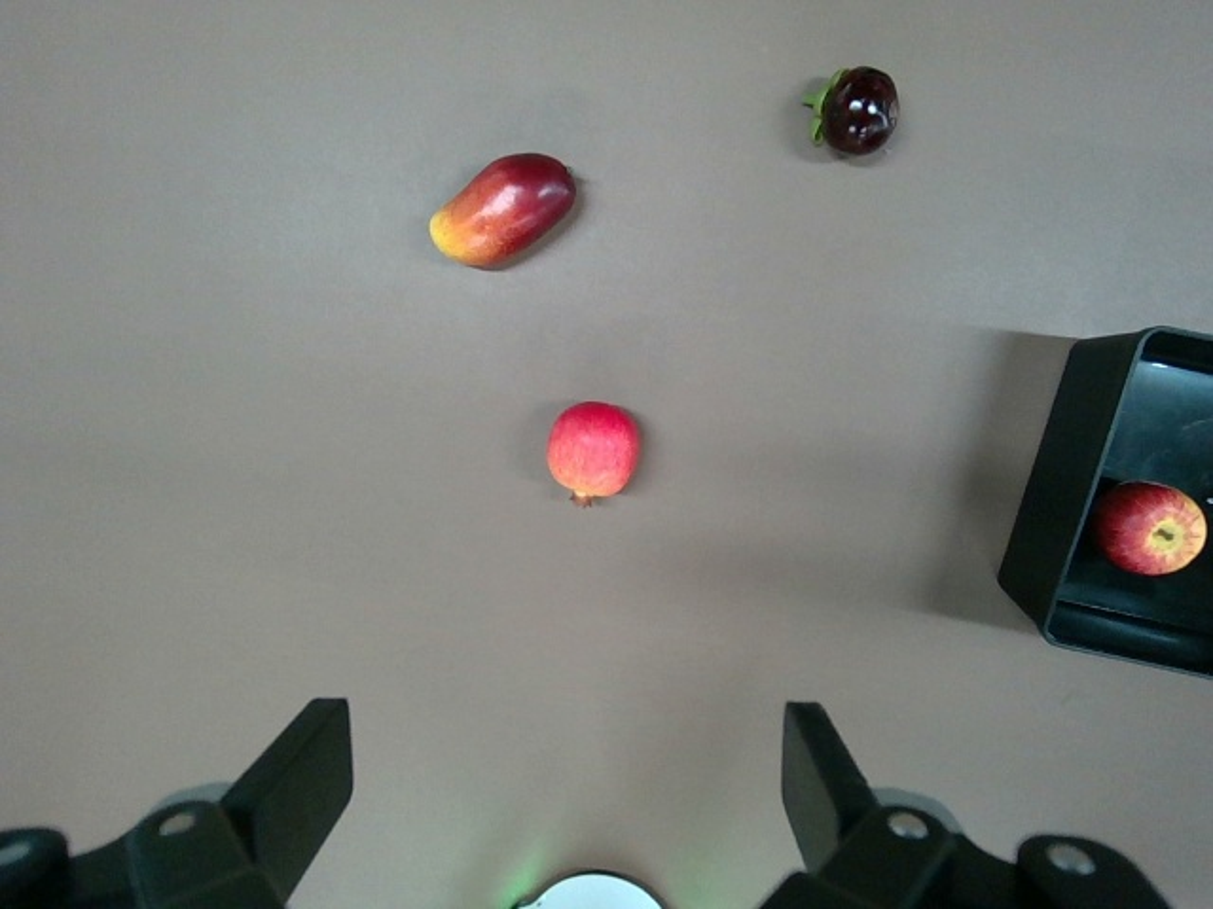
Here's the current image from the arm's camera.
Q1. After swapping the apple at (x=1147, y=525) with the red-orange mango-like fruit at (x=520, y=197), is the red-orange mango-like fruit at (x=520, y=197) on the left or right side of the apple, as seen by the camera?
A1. Right

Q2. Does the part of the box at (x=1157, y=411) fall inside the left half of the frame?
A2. No

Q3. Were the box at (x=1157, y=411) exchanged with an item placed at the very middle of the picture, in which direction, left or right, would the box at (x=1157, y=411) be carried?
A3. Left

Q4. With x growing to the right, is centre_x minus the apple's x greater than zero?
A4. No

